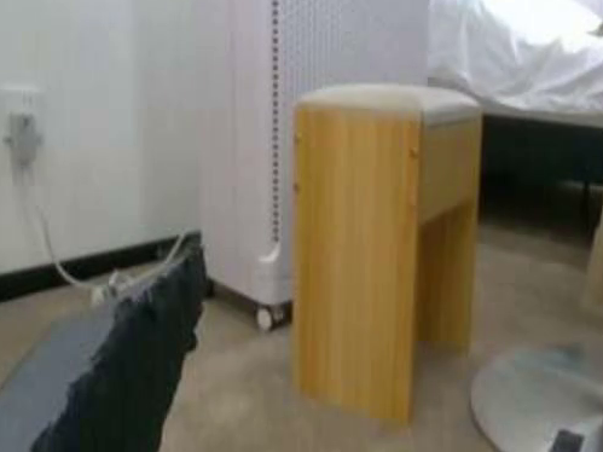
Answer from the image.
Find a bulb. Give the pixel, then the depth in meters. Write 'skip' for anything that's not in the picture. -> skip
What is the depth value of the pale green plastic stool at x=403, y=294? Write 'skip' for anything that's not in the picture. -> skip
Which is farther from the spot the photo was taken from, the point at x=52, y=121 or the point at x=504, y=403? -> The point at x=52, y=121
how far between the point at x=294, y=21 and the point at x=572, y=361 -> 0.81 m
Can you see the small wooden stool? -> Yes
